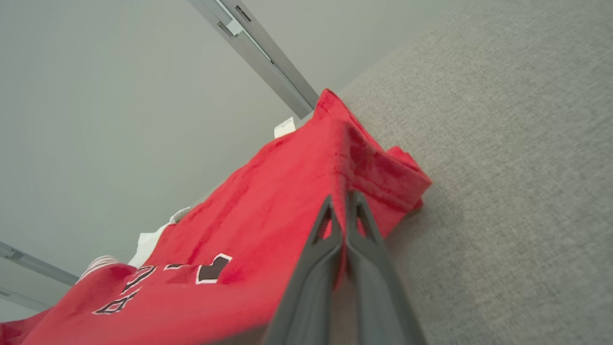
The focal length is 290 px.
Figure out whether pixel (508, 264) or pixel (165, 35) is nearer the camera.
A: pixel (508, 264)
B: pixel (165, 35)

A

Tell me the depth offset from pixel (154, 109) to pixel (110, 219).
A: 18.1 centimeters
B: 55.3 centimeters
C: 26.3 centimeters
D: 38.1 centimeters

A

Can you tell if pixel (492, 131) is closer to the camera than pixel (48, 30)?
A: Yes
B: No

A

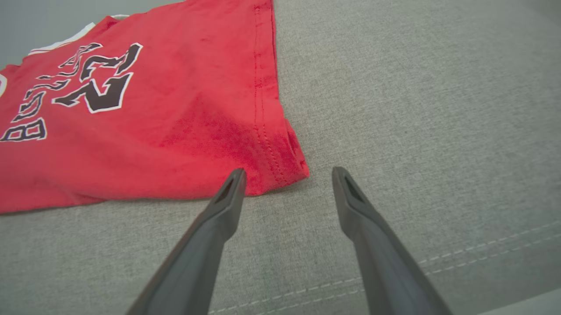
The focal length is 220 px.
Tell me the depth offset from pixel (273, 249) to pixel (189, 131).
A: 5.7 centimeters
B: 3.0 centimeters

B

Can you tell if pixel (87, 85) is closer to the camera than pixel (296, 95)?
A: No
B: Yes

A

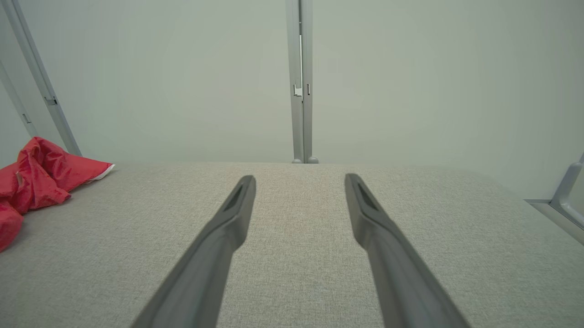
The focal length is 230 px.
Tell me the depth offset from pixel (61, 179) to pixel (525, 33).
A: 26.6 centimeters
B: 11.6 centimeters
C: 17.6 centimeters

C

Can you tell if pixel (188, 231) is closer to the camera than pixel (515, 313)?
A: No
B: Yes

A

